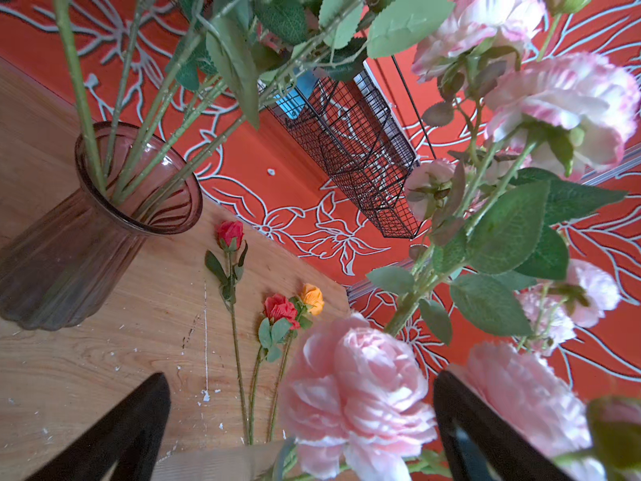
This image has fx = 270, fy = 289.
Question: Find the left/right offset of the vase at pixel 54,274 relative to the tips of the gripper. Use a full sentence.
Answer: The off-center distance of the vase at pixel 54,274 from the gripper centerline is 21.0 centimeters left.

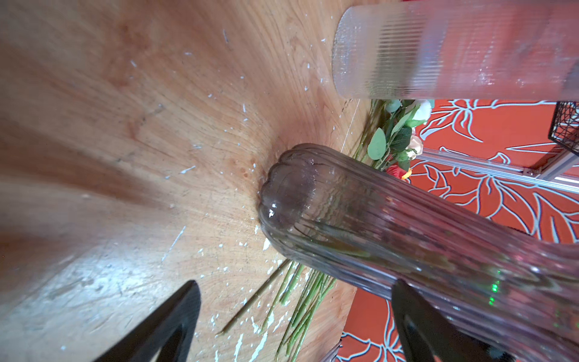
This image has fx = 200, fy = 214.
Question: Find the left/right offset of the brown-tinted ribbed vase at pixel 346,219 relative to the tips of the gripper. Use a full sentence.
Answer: The off-center distance of the brown-tinted ribbed vase at pixel 346,219 from the gripper centerline is 3.8 centimeters right.

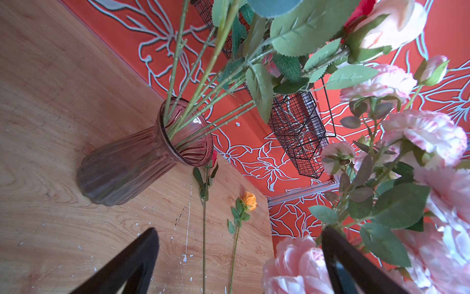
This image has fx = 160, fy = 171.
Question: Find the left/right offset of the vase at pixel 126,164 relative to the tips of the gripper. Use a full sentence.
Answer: The off-center distance of the vase at pixel 126,164 from the gripper centerline is 16.0 centimeters left.

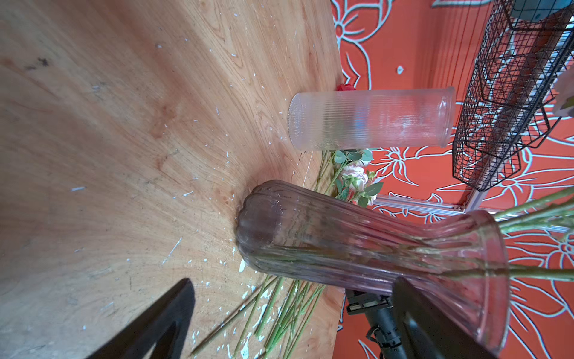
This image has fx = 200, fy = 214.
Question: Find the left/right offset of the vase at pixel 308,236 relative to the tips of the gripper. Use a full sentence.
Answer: The off-center distance of the vase at pixel 308,236 from the gripper centerline is 1.7 centimeters right.

